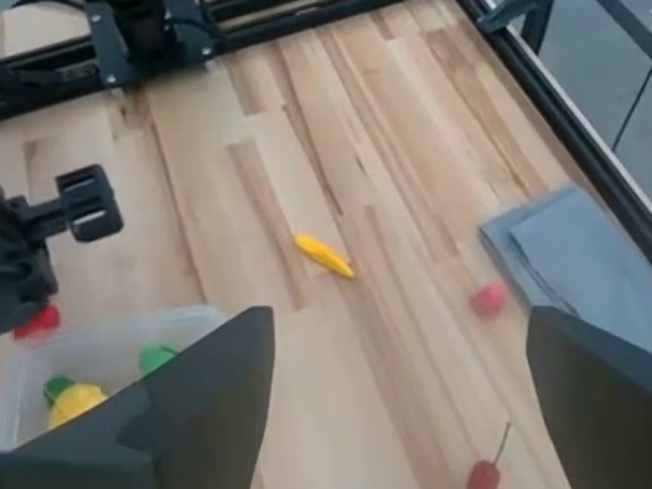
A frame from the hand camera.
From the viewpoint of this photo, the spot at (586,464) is 8.6 cm away.
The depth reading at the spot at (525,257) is 51.3 cm.
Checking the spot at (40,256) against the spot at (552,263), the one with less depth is the spot at (40,256).
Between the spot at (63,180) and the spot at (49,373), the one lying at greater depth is the spot at (49,373).
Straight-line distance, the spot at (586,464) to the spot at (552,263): 45.2 cm.
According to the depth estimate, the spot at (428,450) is 45.6 cm from the camera.
